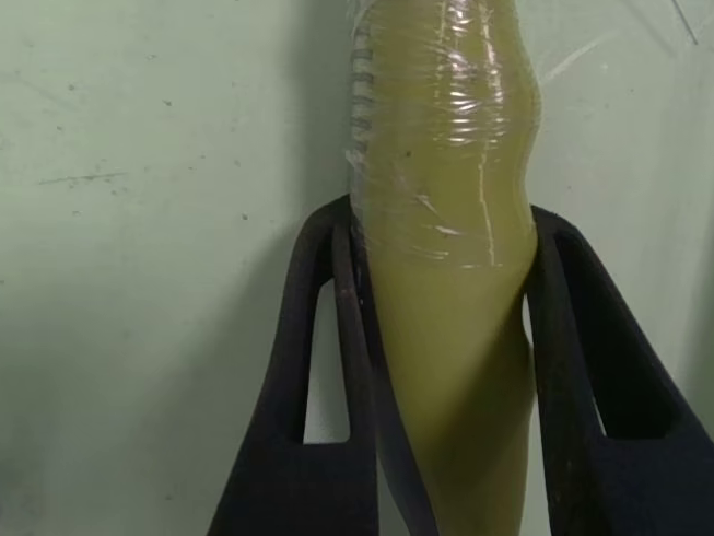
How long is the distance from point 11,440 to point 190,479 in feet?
0.104

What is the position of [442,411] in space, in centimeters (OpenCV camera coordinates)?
(1.5, 2.5, 12.2)

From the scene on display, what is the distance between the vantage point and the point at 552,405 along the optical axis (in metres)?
0.107

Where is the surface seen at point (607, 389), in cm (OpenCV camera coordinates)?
(3.7, 1.8, 10.4)

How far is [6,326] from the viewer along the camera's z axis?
0.124 metres

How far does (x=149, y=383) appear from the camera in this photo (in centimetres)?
12.8

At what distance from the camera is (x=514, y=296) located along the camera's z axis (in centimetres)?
12.1

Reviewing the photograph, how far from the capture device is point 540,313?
11.8cm

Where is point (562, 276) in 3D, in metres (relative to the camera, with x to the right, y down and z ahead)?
(0.035, 0.001, 0.118)

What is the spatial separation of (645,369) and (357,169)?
5.8 centimetres

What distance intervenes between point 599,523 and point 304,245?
7.0cm

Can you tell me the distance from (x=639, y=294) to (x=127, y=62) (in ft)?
0.335

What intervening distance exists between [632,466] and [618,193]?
0.062m

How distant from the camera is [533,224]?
124 millimetres

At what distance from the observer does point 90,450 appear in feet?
0.421

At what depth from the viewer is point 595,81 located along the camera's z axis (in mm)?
127

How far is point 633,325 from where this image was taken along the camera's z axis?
0.348ft

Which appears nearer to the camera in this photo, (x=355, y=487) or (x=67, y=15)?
(x=355, y=487)

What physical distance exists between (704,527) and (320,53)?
0.302ft

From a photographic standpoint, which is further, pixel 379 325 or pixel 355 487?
pixel 379 325
